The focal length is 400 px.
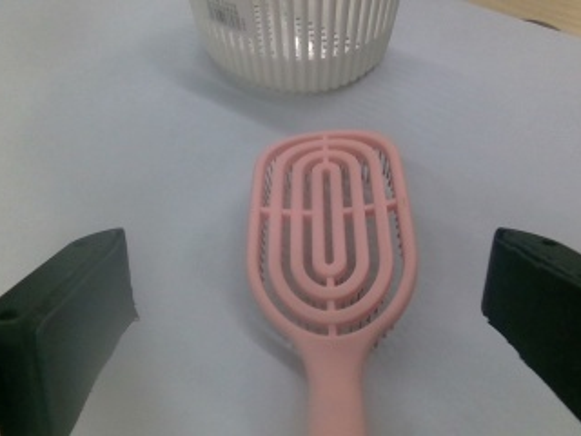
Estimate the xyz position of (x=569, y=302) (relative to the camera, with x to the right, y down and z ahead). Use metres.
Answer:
(0.050, 0.015, 0.073)

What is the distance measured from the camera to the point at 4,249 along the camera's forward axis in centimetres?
21.5

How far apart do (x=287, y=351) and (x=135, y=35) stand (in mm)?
289

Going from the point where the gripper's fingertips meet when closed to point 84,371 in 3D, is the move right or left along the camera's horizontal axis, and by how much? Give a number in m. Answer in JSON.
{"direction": "left", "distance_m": 0.040}

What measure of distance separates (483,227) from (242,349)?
13.8 centimetres

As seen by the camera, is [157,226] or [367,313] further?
[157,226]

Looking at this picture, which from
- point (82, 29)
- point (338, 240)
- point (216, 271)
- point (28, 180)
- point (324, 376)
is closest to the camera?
point (324, 376)

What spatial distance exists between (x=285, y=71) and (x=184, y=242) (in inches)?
5.07

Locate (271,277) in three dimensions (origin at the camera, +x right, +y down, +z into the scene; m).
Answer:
(-0.008, 0.025, 0.165)

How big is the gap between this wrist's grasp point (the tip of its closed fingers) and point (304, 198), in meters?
0.076

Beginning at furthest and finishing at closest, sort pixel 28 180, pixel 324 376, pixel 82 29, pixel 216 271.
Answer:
pixel 82 29
pixel 28 180
pixel 216 271
pixel 324 376

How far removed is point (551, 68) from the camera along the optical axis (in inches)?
10.85

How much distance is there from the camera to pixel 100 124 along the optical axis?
0.267 metres

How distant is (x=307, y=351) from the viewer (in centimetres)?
15.5

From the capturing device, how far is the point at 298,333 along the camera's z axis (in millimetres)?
157

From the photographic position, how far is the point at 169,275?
0.203 meters

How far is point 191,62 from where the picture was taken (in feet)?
0.983

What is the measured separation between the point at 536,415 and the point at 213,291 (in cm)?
14.8

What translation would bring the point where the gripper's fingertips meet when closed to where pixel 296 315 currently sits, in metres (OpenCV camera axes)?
(-0.001, 0.031, 0.048)

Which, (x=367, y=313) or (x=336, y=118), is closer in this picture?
(x=367, y=313)

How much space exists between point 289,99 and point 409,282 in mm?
163

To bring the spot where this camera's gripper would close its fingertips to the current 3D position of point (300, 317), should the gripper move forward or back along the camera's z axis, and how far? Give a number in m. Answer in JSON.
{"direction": "forward", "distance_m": 0.047}

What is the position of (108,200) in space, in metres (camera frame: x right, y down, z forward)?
(-0.109, -0.010, 0.231)

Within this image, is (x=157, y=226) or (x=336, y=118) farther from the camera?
(x=336, y=118)

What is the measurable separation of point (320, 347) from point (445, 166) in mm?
138

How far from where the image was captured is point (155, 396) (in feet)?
0.560

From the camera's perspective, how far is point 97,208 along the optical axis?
22.8 cm
